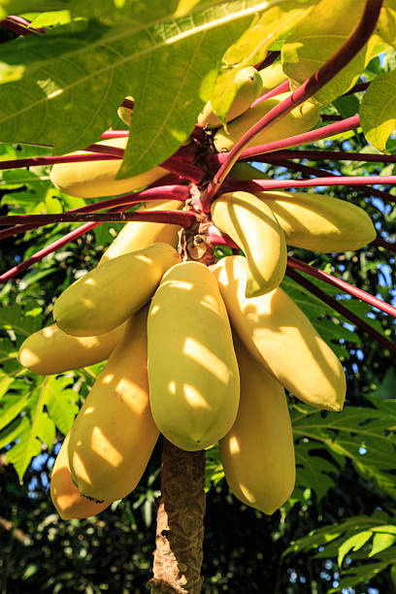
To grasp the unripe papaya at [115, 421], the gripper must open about 3.6 inches.
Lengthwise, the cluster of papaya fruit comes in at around 21.9 inches.
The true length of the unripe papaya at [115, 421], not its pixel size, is 9.1 inches.
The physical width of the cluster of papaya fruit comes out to 13.5 inches.
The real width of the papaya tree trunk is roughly 2.1 inches.
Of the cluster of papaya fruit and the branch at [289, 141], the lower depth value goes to the cluster of papaya fruit.
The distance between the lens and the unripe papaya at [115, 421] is 43.4 inches.
